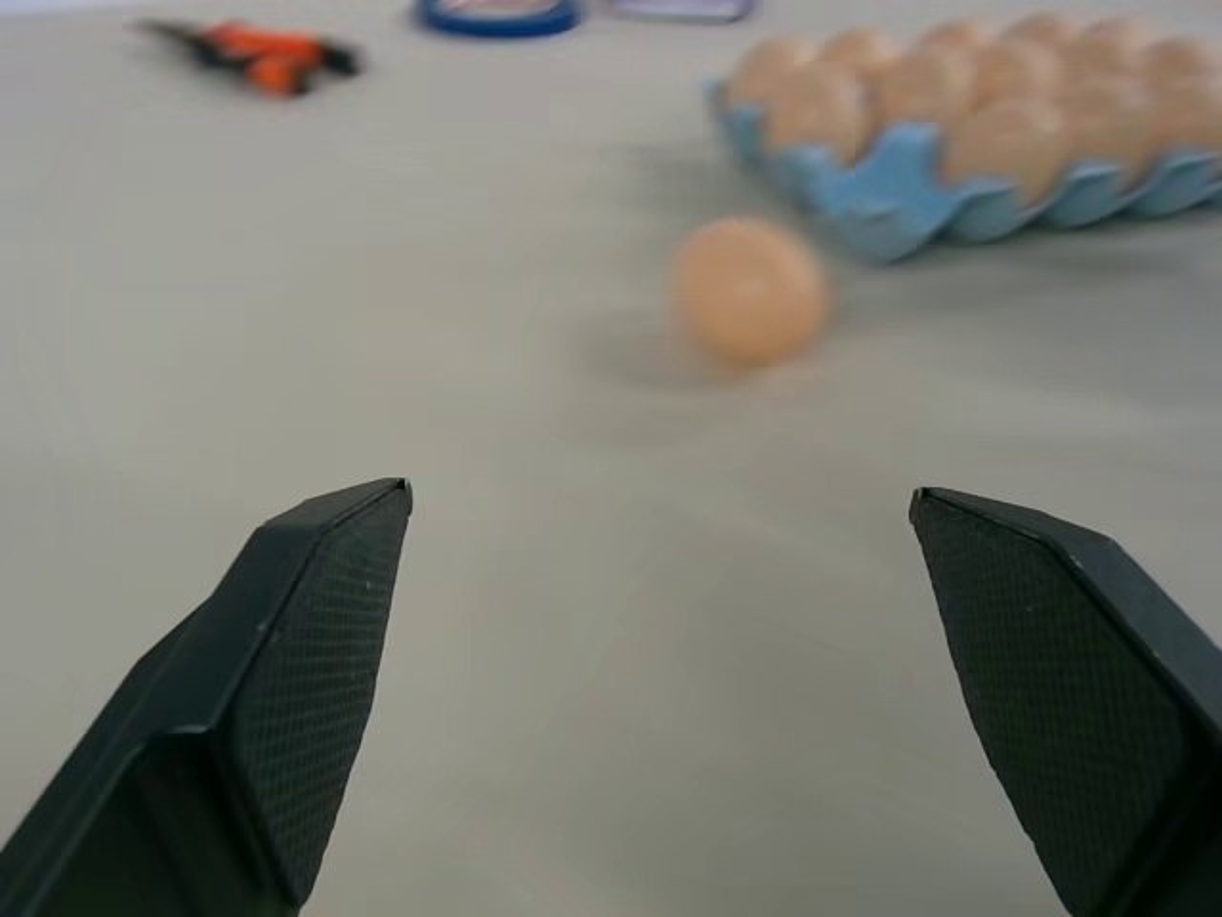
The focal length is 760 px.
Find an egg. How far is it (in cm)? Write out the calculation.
Pixel: (747, 291)
Endpoints: (731, 216), (769, 366)
Size in pixels = √((769 - 731)² + (366 - 216)²) = 155 px
Actual size ≈ 4.6 cm
Depth = focal length × actual size / size in pixels = 760 × 4.6 / 155 = 22.6 cm
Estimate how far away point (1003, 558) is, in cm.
8.1
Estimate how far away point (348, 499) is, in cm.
8.8
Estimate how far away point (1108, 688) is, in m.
0.065
